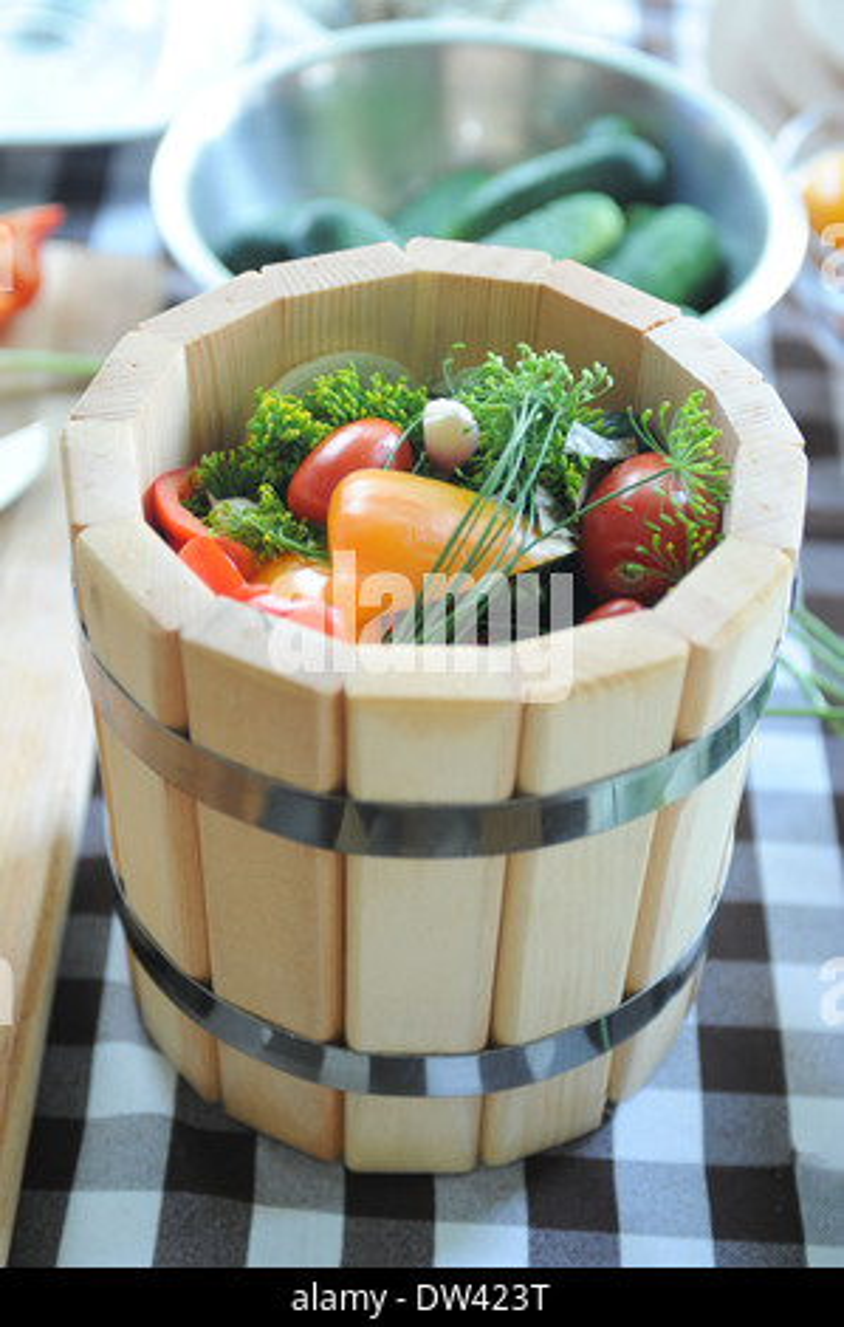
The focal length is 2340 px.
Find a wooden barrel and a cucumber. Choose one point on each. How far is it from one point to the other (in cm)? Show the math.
Wooden barrel: at (419, 783), depth ≈ 63.2 cm
Cucumber: at (565, 179), depth ≈ 102.6 cm
Offset across the image ≈ 25.3 cm
Depth offset = 102.6 − 63.2 = 39.4 cm
Total distance = √(offset across the image² + depth offset²) = √(25.3² + 39.4²) = 46.8 cm
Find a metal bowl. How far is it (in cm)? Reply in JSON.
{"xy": [455, 122], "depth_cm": 112.5}
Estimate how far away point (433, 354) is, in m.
0.763
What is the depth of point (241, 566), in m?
0.709
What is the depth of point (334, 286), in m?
0.731
